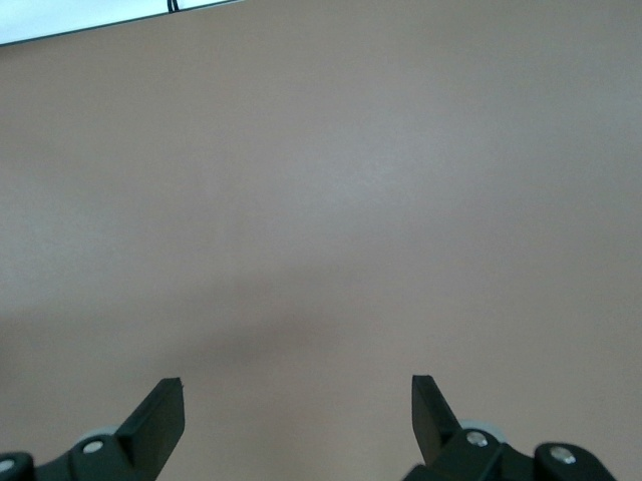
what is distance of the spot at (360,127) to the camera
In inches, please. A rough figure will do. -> about 25 in
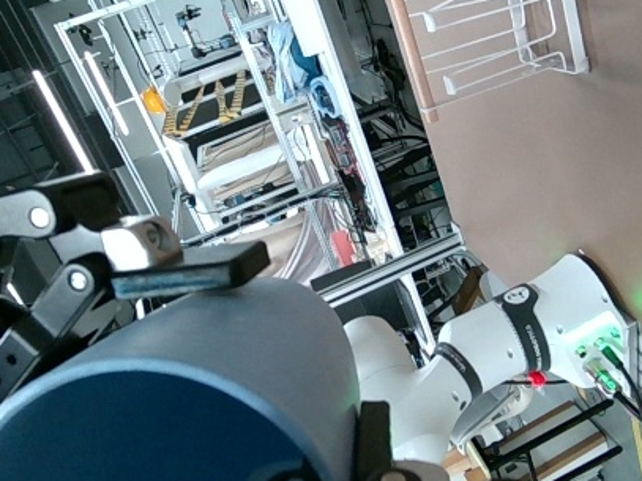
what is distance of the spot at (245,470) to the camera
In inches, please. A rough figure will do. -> about 8 in
